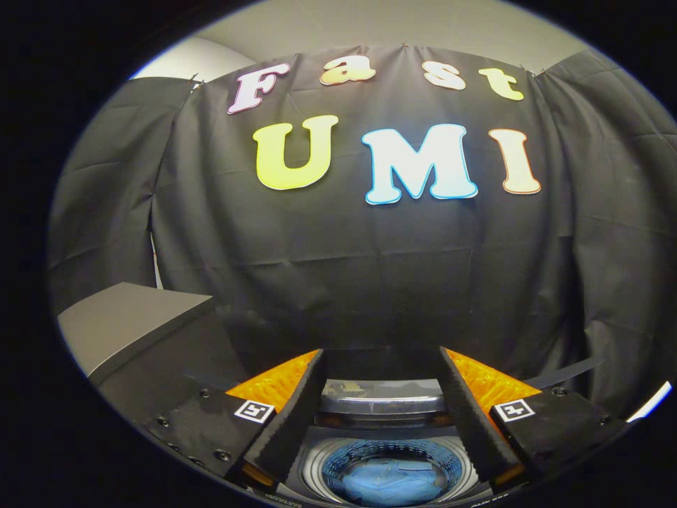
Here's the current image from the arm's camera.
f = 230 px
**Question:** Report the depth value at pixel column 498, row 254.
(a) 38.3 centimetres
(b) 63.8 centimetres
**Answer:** (b) 63.8 centimetres

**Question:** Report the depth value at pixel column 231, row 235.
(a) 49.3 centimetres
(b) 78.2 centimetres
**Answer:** (b) 78.2 centimetres

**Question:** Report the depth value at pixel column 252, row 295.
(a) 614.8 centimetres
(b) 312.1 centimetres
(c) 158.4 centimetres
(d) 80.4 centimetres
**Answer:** (d) 80.4 centimetres

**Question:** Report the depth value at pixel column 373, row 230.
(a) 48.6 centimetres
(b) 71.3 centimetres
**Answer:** (b) 71.3 centimetres

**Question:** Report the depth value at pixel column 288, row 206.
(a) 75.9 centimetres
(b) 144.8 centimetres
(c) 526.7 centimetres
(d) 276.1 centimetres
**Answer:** (a) 75.9 centimetres

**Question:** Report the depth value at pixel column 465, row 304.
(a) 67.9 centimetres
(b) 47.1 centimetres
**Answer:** (a) 67.9 centimetres

